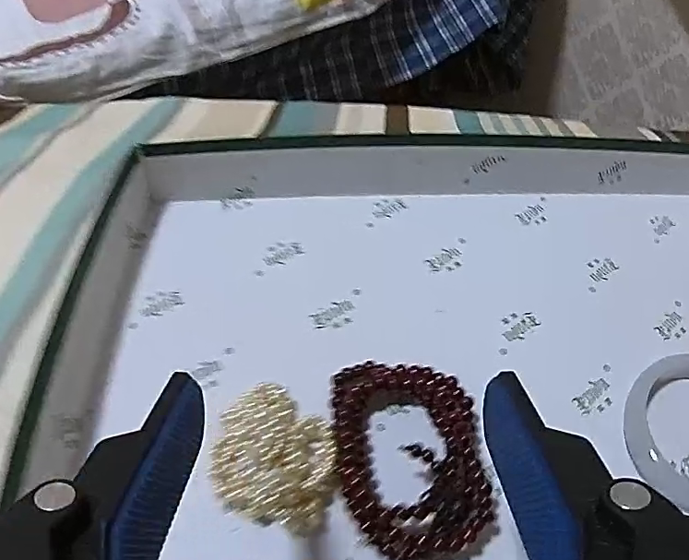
What is the distance between the shallow tray @ (438, 239) and point (529, 202), measured point to point? Use mm.
Answer:
60
What's the depth to the shallow tray @ (438, 239)? Use mm.
Answer:
265
Is it the patterned quilt @ (23, 17) or point (291, 251) that's closer to the camera?
Answer:
point (291, 251)
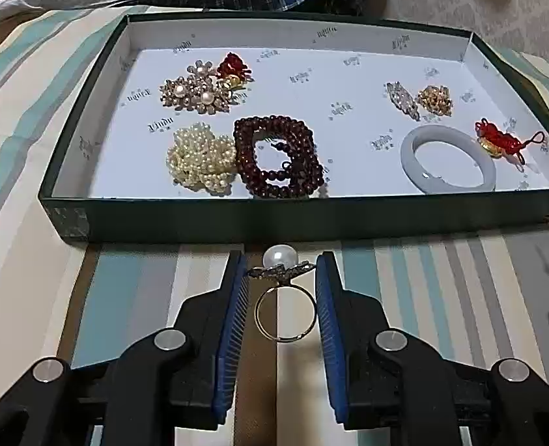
What is the distance between point (157, 248) and the green tray @ (309, 216), measured point to point? Use mm.
Answer:
78
What's the depth to point (79, 69)? Use mm.
Answer:
295
Is it the red knot charm @ (501, 140) or point (157, 248) that's closer to the camera?
Answer:
point (157, 248)
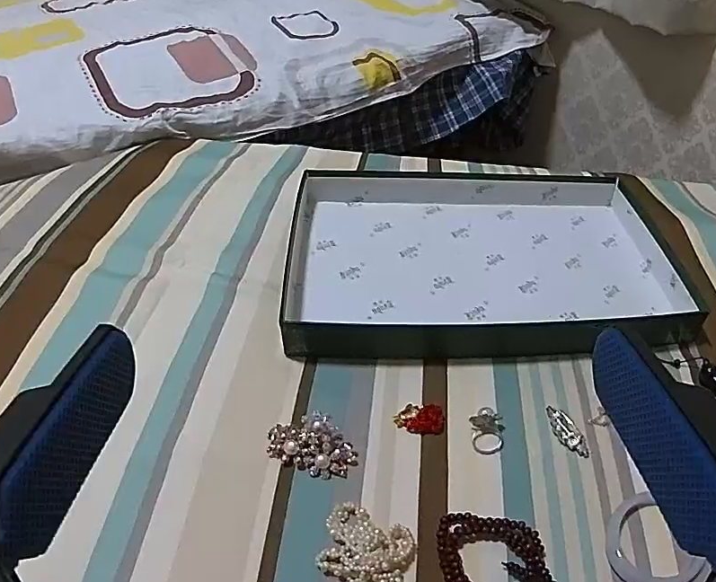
What is the distance between the pearl brooch @ (313, 445) and the bed @ (95, 64), measured point to point? Use mm.
Answer:
687
What's the depth to the pearl brooch @ (313, 445)? Use mm.
Answer:
325
Is it the dark green tray @ (481, 339) or the bed @ (95, 64) that's closer to the camera?
Answer:
dark green tray
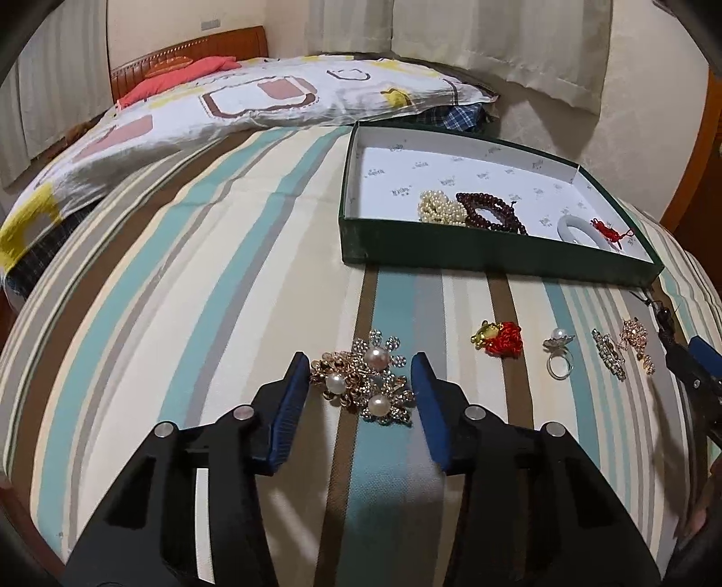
What is the distance between the brooches @ (367, 382) and the bed @ (180, 280), measured point to point? Use mm.
Answer:
142
What's the depth to the bed @ (180, 280)? Use mm.
Answer:
163
Is it point (250, 439) or the brooches @ (367, 382) that's closer to the camera?
Answer:
point (250, 439)
